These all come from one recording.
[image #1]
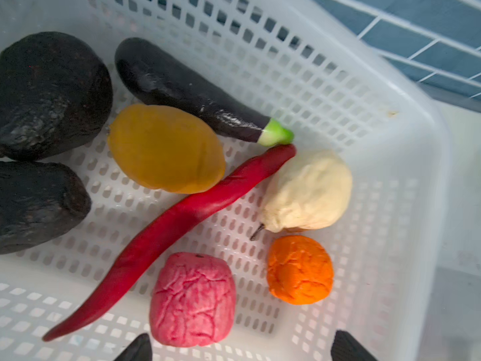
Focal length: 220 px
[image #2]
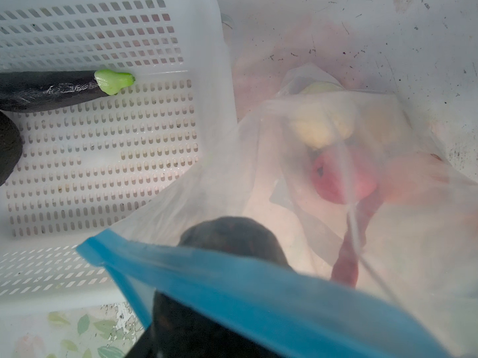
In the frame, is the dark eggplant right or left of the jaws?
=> left
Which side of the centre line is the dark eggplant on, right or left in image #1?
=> left
